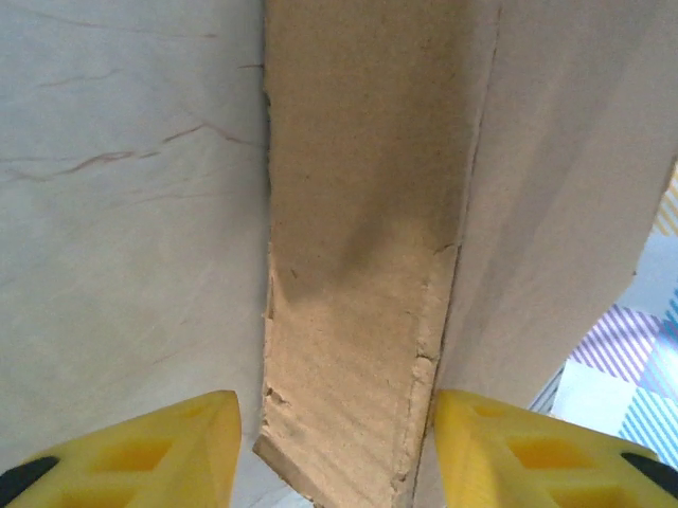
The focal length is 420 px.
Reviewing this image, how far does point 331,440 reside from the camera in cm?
10.2

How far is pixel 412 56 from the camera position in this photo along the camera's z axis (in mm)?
63

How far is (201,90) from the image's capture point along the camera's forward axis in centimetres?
8.3

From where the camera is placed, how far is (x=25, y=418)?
78 millimetres

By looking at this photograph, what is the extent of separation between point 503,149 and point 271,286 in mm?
62

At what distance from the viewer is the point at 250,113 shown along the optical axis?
0.304 feet

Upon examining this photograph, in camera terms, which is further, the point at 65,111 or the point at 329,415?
the point at 329,415

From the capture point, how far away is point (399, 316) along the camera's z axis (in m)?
0.078

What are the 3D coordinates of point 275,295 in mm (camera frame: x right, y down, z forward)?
(-14, 10, 104)

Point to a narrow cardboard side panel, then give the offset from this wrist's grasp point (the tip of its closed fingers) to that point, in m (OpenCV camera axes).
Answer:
[359,212], offset (0.004, -0.043, -0.016)

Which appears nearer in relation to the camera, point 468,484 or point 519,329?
point 468,484

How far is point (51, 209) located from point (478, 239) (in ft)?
0.246

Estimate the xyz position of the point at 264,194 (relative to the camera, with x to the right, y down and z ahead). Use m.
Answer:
(-0.017, -0.015, 0.102)

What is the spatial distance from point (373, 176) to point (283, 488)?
0.410 feet

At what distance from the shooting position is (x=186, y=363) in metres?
0.101

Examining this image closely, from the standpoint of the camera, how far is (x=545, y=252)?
104 millimetres

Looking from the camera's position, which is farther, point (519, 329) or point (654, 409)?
point (654, 409)

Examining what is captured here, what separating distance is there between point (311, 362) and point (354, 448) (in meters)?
0.022
